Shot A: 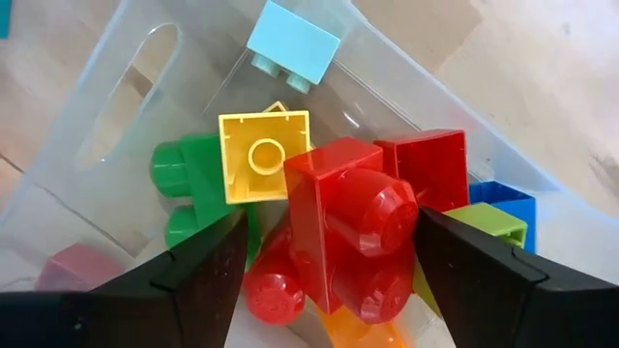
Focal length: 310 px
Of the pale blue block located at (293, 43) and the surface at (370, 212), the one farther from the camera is the pale blue block located at (293, 43).
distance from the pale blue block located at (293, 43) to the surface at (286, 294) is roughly 9.8 centimeters
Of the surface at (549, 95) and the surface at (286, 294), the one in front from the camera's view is the surface at (286, 294).
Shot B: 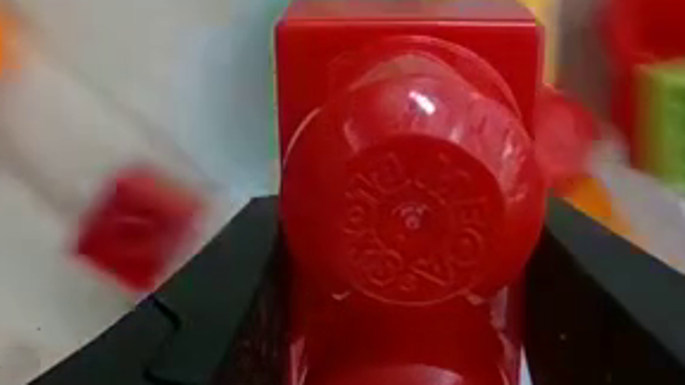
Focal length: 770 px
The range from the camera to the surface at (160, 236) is 26.0 centimeters.
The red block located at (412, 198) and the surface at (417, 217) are 0.2 centimeters apart.
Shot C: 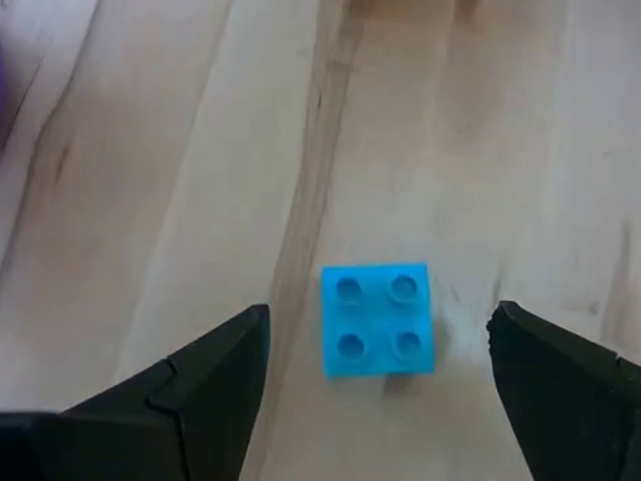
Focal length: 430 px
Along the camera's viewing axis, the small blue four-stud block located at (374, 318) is 12.5 centimeters out.
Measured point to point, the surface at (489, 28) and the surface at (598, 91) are 4.8 centimeters apart.
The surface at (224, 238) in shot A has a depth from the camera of 8.1 centimeters.
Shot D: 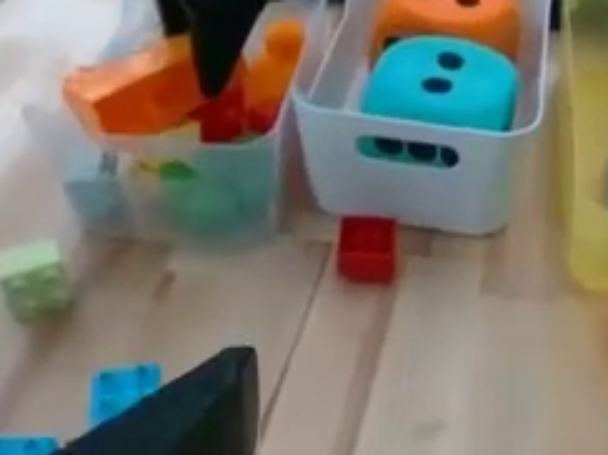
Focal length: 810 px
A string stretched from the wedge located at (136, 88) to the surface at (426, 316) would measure 19.7 centimeters.
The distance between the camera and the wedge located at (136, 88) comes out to 44.3 centimeters.
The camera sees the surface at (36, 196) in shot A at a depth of 17.3 centimeters.
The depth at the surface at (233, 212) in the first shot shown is 10.1 centimeters.
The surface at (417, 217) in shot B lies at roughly 7.9 centimeters from the camera.
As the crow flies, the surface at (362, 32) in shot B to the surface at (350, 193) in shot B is 2.2 centimeters.
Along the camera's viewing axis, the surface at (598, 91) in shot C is 15.9 centimeters out.
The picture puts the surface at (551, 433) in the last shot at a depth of 37.6 centimeters.
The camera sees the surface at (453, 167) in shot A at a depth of 11.9 centimeters.
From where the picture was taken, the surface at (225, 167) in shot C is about 16.1 centimeters away.
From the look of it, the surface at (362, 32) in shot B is 8.9 centimeters from the camera.
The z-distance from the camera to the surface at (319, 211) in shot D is 49.8 centimeters.
